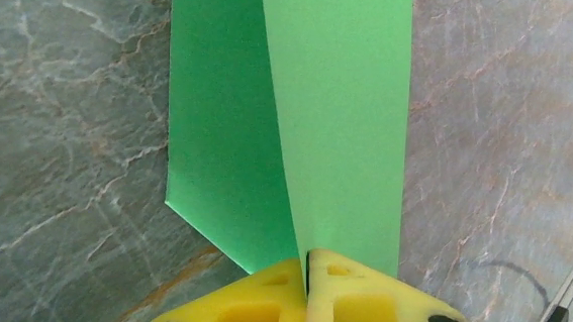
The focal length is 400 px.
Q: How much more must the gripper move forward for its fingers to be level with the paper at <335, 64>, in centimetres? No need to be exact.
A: 4 cm along the approach axis.
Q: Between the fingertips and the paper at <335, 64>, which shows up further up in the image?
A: The paper at <335, 64> is further up in the image.
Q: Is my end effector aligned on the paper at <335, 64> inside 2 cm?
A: nope
